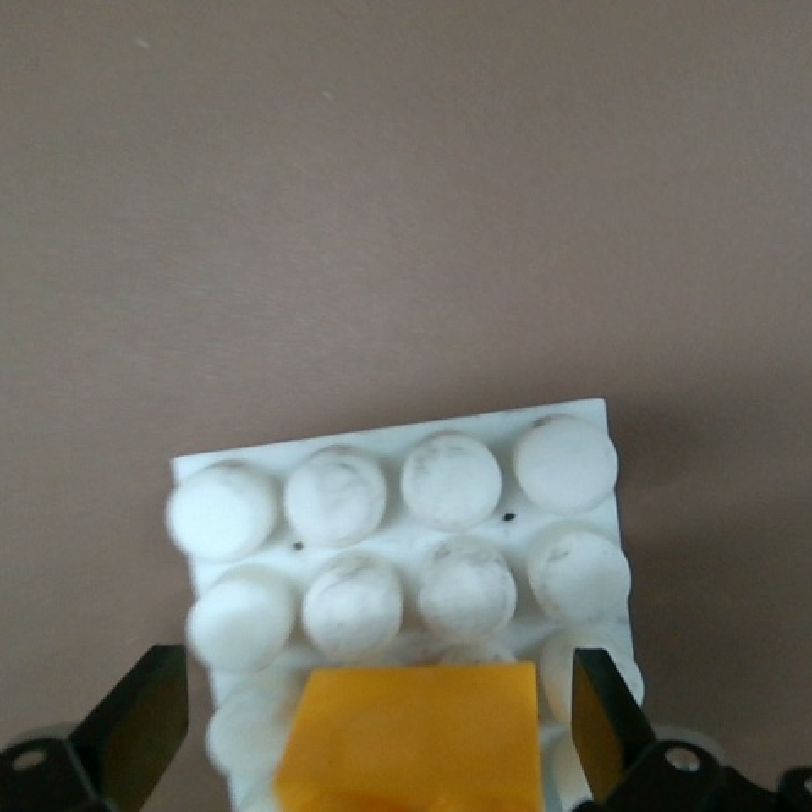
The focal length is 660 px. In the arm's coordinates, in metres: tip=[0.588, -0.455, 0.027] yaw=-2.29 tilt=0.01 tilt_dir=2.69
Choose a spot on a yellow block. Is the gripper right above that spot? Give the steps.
Yellow block: at (420, 736)
Going straight down, the gripper lands at: (385, 636)
Gap right in the picture ≈ 0.010 m
Gap up in the picture ≈ -0.016 m
Picture right, in the arm's axes = (cos(yaw), sin(yaw)) = (cos(-2.29), sin(-2.29)) = (-0.659, -0.752)
Picture up, in the arm's axes = (-sin(yaw), cos(yaw)) = (0.752, -0.659)
Move = gap right × picture right + gap up × picture up = 0.010 × (-0.659, -0.752) + (-0.016) × (0.752, -0.659) = (-0.019, 0.003) m
Target = tip + move = (0.588, -0.455) + (-0.019, 0.003) = (0.569, -0.452) m
Length of the move = √((-0.019)² + 0.003²) = 0.019 m
Lined up (within 0.02 m)? 0.019 < 0.02, so yes
